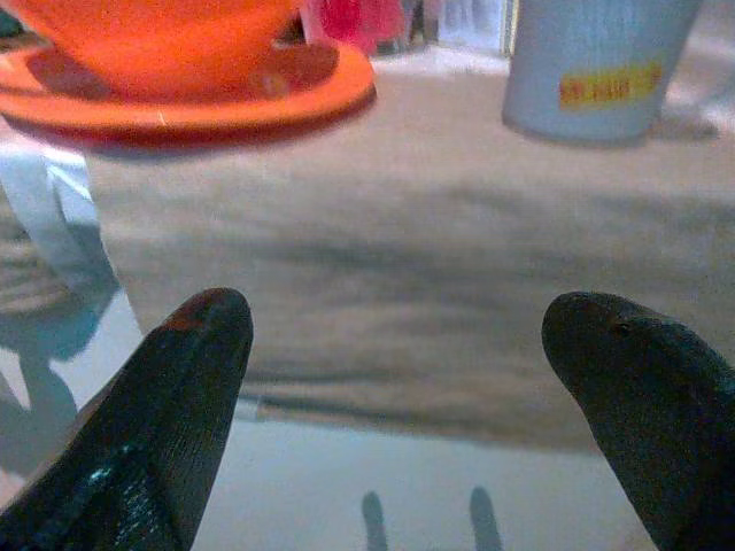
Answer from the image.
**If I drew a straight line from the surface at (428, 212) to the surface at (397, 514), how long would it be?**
Approx. 253mm.

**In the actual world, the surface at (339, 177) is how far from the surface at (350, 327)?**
Approx. 74mm.

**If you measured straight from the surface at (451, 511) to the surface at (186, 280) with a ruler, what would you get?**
Approx. 255mm.

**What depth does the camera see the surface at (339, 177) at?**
Approx. 200mm.

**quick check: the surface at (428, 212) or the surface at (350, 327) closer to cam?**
The surface at (428, 212).

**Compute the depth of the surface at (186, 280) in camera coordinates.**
Approx. 217mm.

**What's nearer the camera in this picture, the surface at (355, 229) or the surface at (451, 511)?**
The surface at (355, 229).

